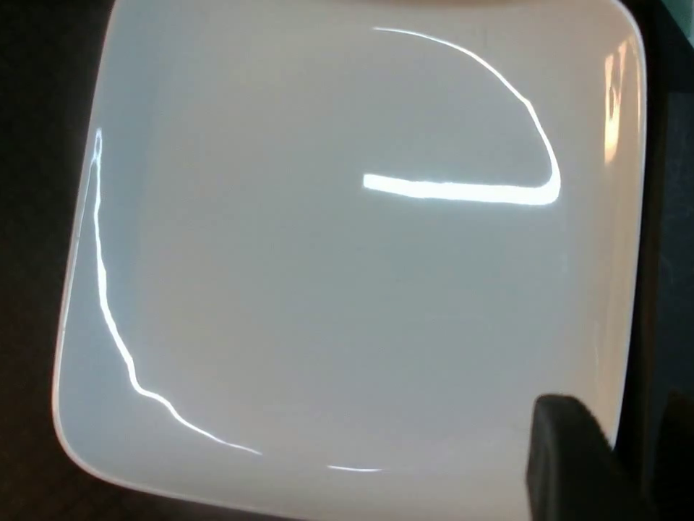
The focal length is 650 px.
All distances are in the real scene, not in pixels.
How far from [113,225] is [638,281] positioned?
0.228 meters

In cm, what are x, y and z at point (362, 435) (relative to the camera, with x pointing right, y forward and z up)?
(0.7, 28.2, -7.6)

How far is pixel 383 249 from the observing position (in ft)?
0.951

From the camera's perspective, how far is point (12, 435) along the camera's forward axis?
0.950ft

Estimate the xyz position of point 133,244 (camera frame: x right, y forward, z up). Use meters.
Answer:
(-0.094, 0.295, 0.007)

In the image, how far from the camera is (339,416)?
0.284 metres

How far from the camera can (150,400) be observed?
0.945 ft

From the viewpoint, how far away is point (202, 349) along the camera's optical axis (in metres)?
0.290

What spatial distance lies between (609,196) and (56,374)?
25.0 cm

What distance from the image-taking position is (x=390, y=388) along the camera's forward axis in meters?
0.284

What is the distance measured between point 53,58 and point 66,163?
48 millimetres

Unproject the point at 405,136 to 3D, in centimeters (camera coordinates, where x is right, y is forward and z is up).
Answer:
(2.6, 29.4, 5.6)

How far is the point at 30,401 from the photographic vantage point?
0.291 metres

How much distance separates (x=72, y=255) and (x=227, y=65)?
10.8 cm

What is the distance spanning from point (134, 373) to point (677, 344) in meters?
0.228

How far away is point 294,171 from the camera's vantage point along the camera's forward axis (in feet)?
0.969

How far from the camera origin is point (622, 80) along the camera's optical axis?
278 mm

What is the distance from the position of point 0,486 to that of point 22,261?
0.318ft
